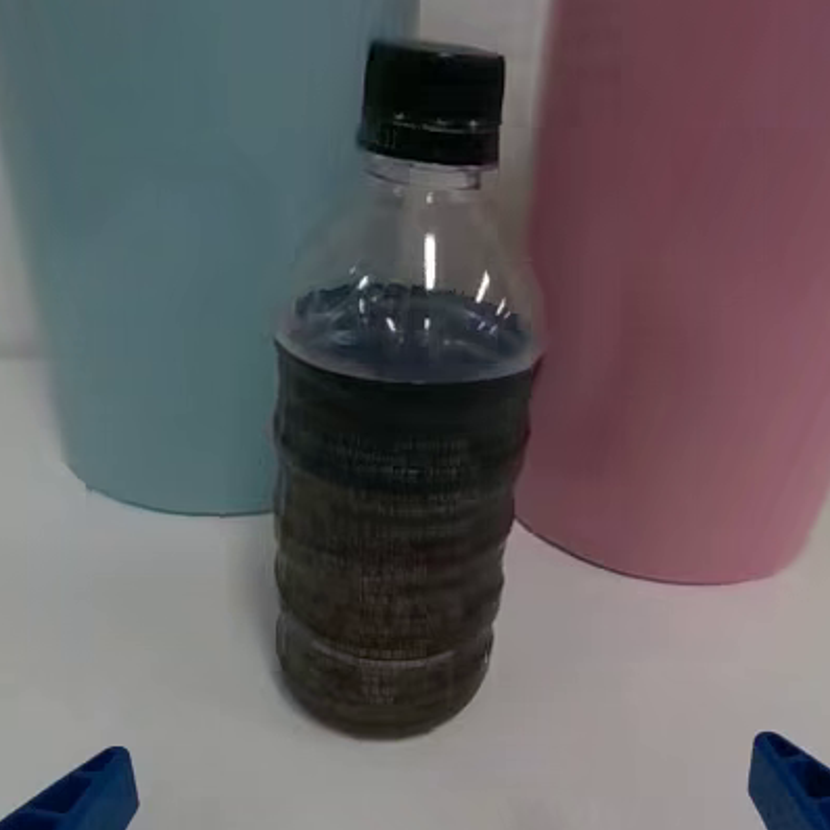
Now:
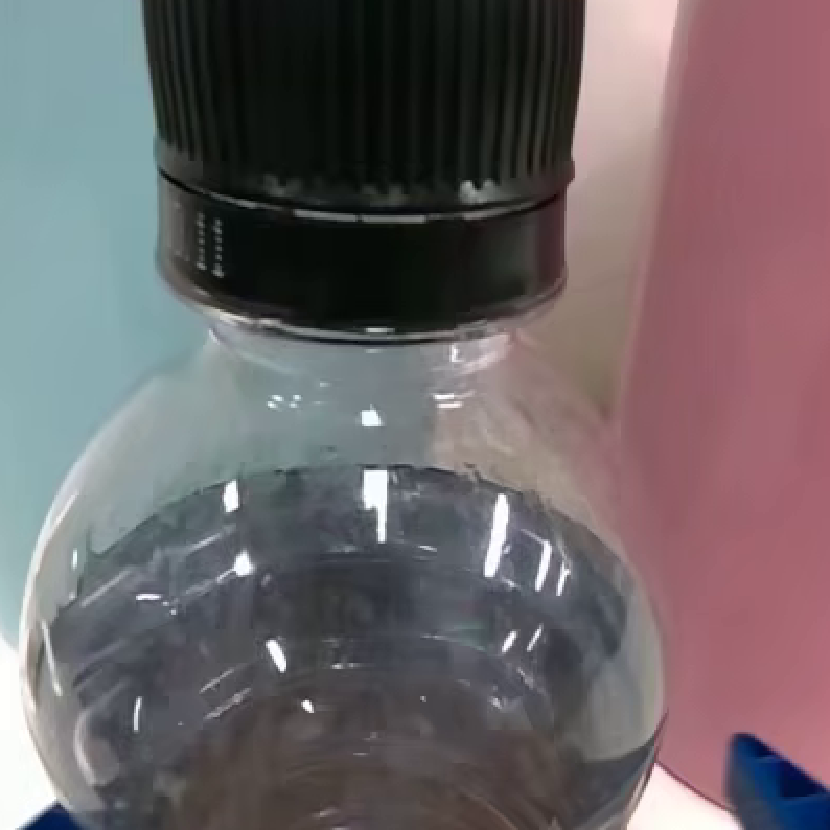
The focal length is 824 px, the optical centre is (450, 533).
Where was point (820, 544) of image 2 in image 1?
[630, 358]
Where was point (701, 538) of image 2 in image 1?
[568, 369]
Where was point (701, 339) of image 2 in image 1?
[561, 247]
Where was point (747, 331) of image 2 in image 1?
[585, 238]
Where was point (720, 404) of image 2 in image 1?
[573, 283]
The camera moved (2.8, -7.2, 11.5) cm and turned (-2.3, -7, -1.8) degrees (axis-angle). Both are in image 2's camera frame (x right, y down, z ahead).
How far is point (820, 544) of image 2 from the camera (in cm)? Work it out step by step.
Match in image 1: (630, 358)
Lens distortion: small
With the camera's turn undone = (630, 358) rotated by (2.3, 7, 1.8) degrees = (748, 324)
Disparity in y = 324 - 544 = -220 px
Pixels from centre = 324 - 533 = -209 px
Depth = (focal length * move down - pixels from centre * move ahead) / disparity = (824 * (-7.2) - (-209) * 11.5) / (-220) = (-5932.8 - (-2403.5)) / (-220) = -3529.3 / (-220) = 16.0 cm
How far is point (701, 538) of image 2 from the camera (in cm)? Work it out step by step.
Match in image 1: (568, 369)
Lens distortion: small
With the camera's turn undone = (568, 369) rotated by (2.3, 7, 1.8) degrees = (681, 335)
Disparity in y = 335 - 538 = -203 px
Pixels from centre = 335 - 533 = -198 px
Depth = (focal length * move down - pixels from centre * move ahead) / disparity = (824 * (-7.2) - (-198) * 11.5) / (-203) = (-5932.8 - (-2277)) / (-203) = -3655.8 / (-203) = 18.0 cm
